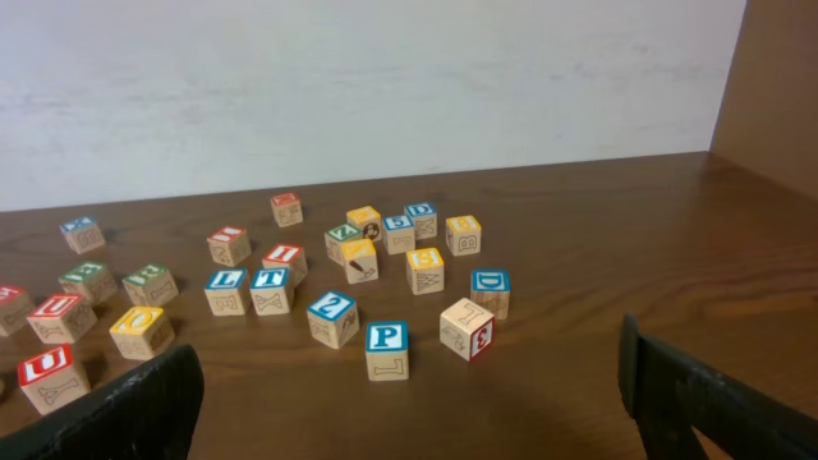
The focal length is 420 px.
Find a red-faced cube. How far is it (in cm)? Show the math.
Position in the image: (64, 318)
Edge pixels: (47, 300), (78, 339)
Size in the image = sqrt((78 - 47)^2 + (339 - 300)^2) = 50 px
Actual size: about 4.2 cm
Distance from the camera = focal length * actual size / size in the image = 420 * 4.2 / 50 = 35.3 cm
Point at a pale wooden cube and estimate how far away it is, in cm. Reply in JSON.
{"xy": [143, 334], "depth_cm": 31.6}
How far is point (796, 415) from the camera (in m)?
0.063
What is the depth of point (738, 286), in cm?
37.3
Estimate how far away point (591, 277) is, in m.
0.396
